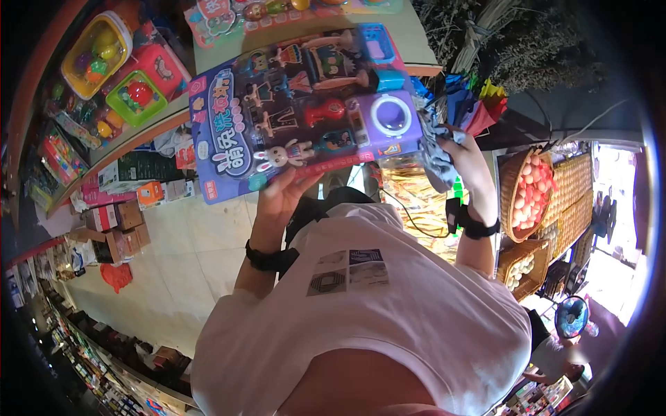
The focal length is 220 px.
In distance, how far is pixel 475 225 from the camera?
30.2 centimetres

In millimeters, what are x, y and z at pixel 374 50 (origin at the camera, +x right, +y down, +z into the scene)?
(96, -287, 329)

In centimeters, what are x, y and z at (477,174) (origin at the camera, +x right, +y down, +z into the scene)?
(22.5, -3.8, 25.5)

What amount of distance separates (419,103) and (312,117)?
0.201m

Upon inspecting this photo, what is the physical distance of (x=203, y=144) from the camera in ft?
1.129

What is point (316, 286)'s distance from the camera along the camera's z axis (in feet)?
0.806

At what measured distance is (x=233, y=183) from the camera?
13.75 inches

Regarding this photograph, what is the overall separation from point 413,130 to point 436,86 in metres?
0.596

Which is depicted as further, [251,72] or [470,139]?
[251,72]

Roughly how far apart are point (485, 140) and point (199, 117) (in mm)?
1336

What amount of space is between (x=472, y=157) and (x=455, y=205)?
0.366 ft

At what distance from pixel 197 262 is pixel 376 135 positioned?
175.5 centimetres

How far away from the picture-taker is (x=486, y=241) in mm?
294

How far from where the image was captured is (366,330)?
0.165 m

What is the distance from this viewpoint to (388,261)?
0.863ft

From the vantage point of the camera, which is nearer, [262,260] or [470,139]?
[470,139]

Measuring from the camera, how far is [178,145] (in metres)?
0.813

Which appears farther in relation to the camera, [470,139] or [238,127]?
[238,127]

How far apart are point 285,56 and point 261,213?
0.287 m

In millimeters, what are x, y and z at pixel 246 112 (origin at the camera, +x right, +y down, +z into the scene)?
(-135, -152, 333)

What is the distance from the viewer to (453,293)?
0.188 metres
